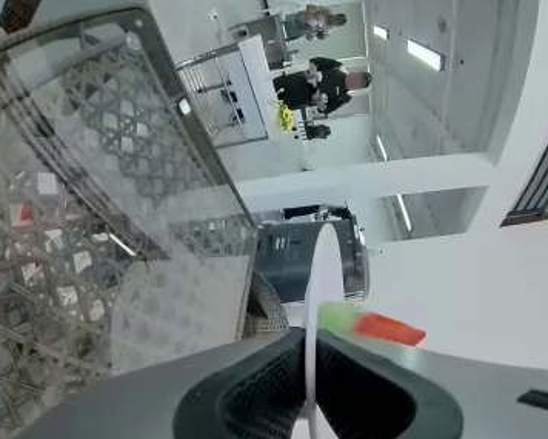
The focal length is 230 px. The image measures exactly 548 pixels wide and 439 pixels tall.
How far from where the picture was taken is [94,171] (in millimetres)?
255

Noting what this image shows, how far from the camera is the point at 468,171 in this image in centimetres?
152.6

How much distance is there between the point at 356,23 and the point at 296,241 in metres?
5.15

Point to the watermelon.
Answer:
(376, 328)

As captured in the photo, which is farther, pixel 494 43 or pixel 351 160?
pixel 351 160

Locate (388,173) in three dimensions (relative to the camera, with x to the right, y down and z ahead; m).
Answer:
(0.931, -0.383, 1.730)

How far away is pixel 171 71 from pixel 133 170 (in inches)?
8.14

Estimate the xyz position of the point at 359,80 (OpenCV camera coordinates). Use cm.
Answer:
(86.2, -146.7, 210.7)

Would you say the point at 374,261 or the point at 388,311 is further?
the point at 374,261

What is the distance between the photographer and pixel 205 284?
44.8 centimetres

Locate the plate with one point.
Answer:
(317, 290)

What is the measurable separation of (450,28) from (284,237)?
8.759ft

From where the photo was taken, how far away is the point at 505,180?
1466mm

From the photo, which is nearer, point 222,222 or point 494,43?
point 222,222

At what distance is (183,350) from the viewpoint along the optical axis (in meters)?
0.35

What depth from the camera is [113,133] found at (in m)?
0.28

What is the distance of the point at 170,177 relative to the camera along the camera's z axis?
0.39 meters

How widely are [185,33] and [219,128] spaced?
3.345 feet

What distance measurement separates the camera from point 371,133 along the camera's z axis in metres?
5.16
